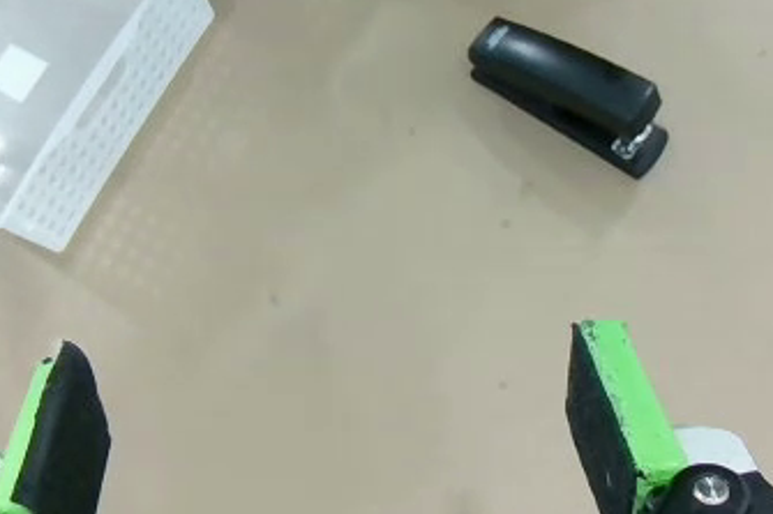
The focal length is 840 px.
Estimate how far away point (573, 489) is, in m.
0.39
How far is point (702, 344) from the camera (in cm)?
40.4
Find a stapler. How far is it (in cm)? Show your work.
Location: (568, 95)
Edges: (480, 32), (666, 143)
Span in pixels = sqrt((666 - 480)**2 + (143 - 32)**2) = 217 px
Physical span ~ 11.9 cm
Depth = focal length * physical span / span in pixels = 840 * 11.9 / 217 = 46.1 cm
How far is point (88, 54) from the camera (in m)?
0.56
